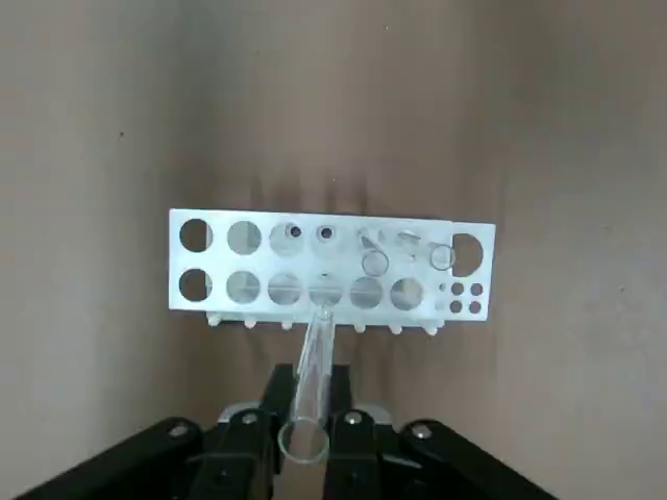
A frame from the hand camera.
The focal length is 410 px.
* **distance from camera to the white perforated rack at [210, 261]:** 10.8 inches
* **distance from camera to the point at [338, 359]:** 15.1 inches
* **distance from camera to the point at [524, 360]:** 15.3 inches
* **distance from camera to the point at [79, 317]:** 14.6 inches
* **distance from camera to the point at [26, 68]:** 13.6 inches
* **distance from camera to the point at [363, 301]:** 11.2 inches
